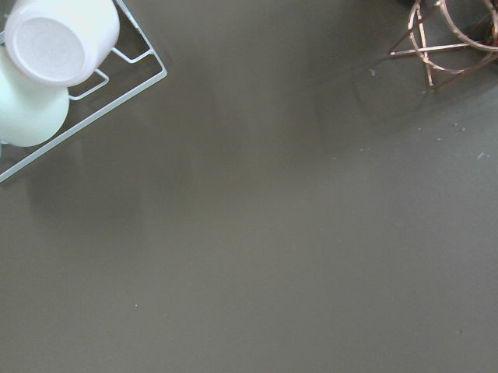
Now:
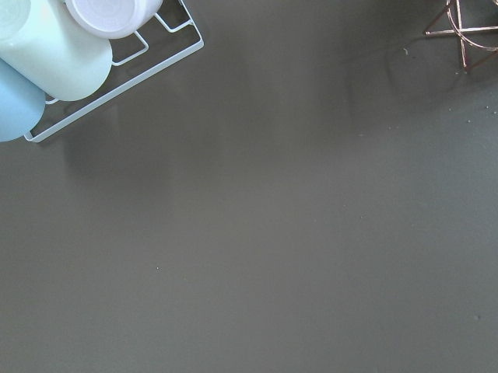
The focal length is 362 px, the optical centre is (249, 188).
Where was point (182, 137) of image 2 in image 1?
[151, 170]
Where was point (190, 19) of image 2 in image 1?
[150, 48]
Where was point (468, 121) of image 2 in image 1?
[437, 140]
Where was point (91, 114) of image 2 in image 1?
[53, 151]
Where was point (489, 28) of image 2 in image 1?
[452, 46]
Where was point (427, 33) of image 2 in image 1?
[392, 53]
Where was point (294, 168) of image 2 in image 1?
[267, 196]
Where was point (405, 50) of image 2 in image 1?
[372, 71]
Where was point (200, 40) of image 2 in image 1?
[162, 69]
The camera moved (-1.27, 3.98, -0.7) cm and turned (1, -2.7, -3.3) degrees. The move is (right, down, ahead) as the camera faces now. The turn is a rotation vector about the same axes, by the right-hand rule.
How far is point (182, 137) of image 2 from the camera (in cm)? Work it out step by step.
Match in image 1: (151, 170)
Lens distortion: small
With the camera's turn undone = (151, 170) rotated by (-1, 2.7, 3.3) degrees = (170, 171)
Disparity in y = 171 - 137 = 34 px
Pixels from centre = 171 - 188 = -17 px
Depth = (focal length * move down - pixels from centre * move ahead) / disparity = (362 * 3.98 - (-17) * (-0.7)) / 34 = (1440.76 - 11.9) / 34 = 1428.86 / 34 = 42.0 cm
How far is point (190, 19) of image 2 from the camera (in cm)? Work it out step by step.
Match in image 1: (150, 48)
Lens distortion: small
With the camera's turn undone = (150, 48) rotated by (-1, 2.7, 3.3) degrees = (177, 52)
Disparity in y = 52 - 19 = 33 px
Pixels from centre = 52 - 188 = -136 px
Depth = (focal length * move down - pixels from centre * move ahead) / disparity = (362 * 3.98 - (-136) * (-0.7)) / 33 = (1440.76 - 95.2) / 33 = 1345.56 / 33 = 40.8 cm
